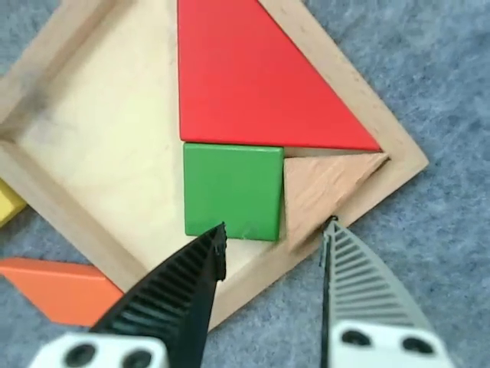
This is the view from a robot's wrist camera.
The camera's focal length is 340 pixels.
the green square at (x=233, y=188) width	36 mm.
